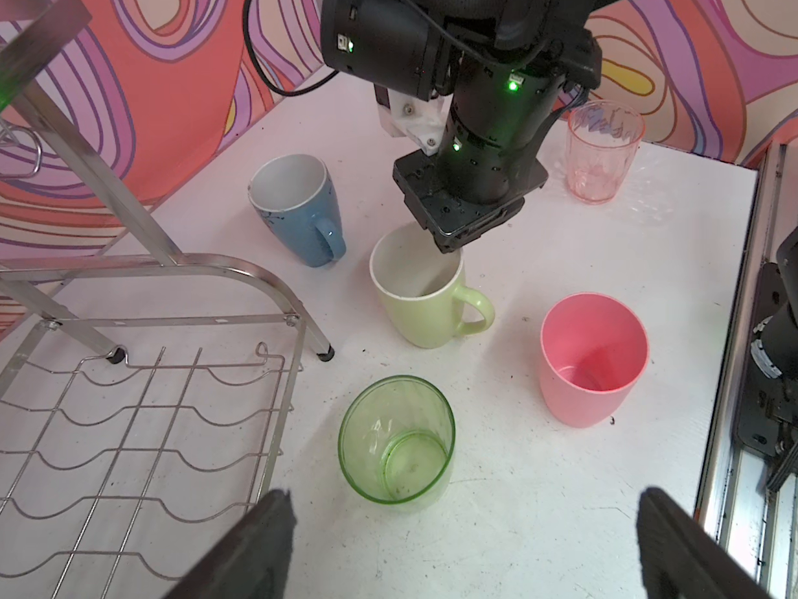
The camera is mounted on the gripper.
Q1. If this photo were mirrored left to right, would the part of the silver dish rack @ [108, 460] end up on the left half?
A1. no

Q2. If the gripper were lined up over the pale green mug @ [423, 314] but meant to reach the pinkish cup, which way should it shift in the image, right or left?
A2. right

Q3. Would the claim 'the pale green mug @ [423, 314] sits to the left of the blue mug @ [276, 190] from the camera's view' be a mistake?
A3. yes

Q4. In this frame rotated by 180 degrees, is the pinkish cup to the left or right of the blue mug @ [276, 190]?
A4. left

Q5. Rotate this image 180 degrees: would the pinkish cup then appear lower than the blue mug @ [276, 190]?
A5. no

